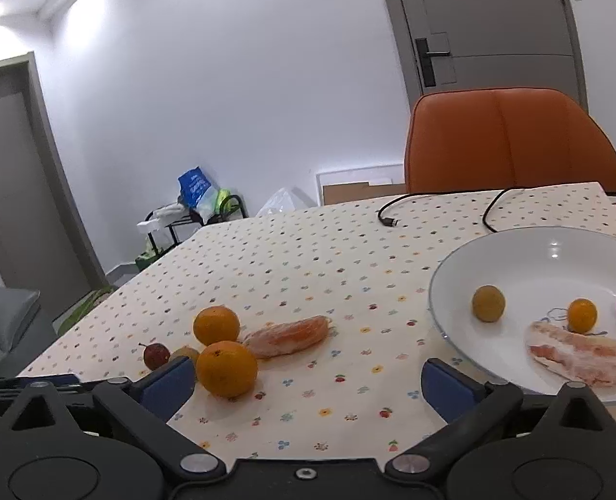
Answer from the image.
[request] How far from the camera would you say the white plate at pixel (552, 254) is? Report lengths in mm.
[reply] ~263 millimeters
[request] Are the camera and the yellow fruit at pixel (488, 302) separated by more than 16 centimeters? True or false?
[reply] true
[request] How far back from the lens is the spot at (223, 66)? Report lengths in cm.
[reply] ~173.8 centimeters
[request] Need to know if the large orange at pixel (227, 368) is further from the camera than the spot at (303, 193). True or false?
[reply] false
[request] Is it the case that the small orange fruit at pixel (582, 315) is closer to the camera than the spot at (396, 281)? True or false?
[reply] true
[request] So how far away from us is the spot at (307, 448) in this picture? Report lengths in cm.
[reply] ~18.3 centimeters
